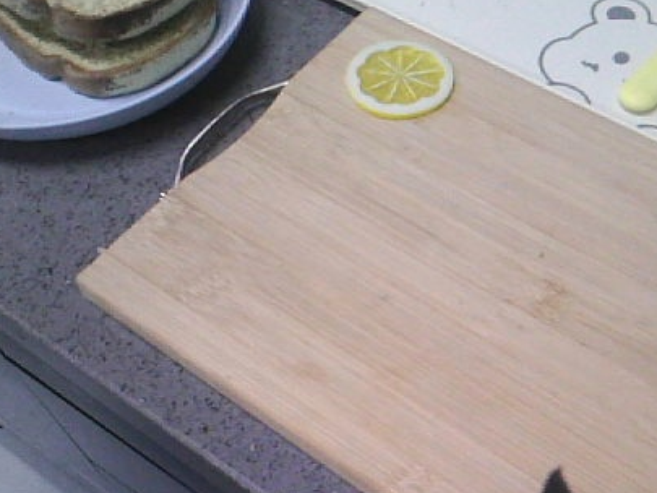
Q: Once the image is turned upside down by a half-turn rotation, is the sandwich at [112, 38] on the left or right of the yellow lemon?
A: right
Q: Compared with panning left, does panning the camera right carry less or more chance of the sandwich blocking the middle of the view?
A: less
